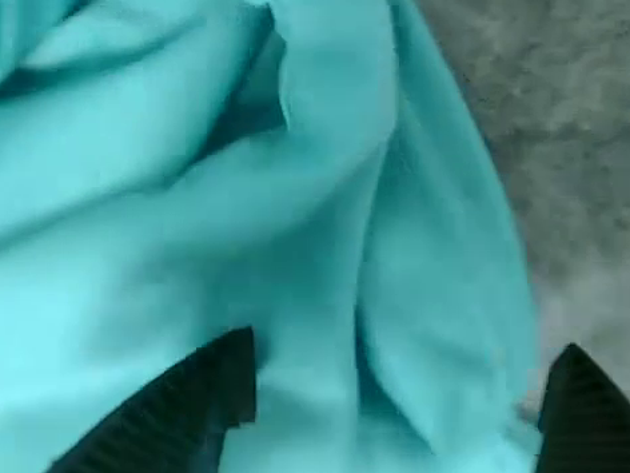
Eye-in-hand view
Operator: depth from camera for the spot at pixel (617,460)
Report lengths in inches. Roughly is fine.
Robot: Around 4 inches
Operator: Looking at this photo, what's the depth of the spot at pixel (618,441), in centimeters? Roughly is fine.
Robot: Around 10 centimeters
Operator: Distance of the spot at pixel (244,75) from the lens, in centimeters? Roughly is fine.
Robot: Around 12 centimeters
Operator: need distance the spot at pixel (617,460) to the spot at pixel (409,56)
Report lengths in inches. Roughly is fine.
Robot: Around 3 inches
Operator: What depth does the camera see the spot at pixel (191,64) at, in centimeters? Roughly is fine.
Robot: Around 11 centimeters
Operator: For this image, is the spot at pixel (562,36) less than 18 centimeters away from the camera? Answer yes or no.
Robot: Yes
